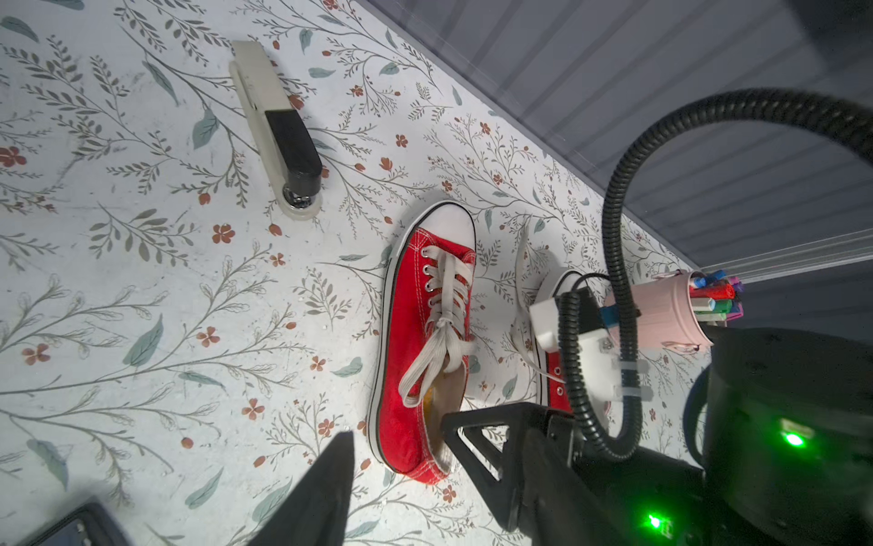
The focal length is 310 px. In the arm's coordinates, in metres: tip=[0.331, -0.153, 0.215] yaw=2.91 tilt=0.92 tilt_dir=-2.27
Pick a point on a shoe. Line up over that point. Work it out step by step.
Shoe: pixel (425, 347)
Spot straight below the gripper: (315, 406)
Offset right in the picture ≈ 0.067 m
Offset up in the picture ≈ 0.043 m
Picture right, in the arm's axes = (cos(yaw), sin(yaw)) = (cos(2.91), sin(2.91)) = (-0.973, 0.230)
Picture up, in the arm's axes = (-sin(yaw), cos(yaw)) = (-0.230, -0.973)
Move = offset right × picture right + offset up × picture up = 0.067 × (-0.973, 0.230) + 0.043 × (-0.230, -0.973) = (-0.075, -0.026) m
New position = tip + move = (0.331, -0.153) + (-0.075, -0.026) = (0.256, -0.179) m
Distance to move = √((-0.075)² + (-0.026)²) = 0.079 m
Lined up before the move (within 0.02 m)? 0.079 ≥ 0.02, so no
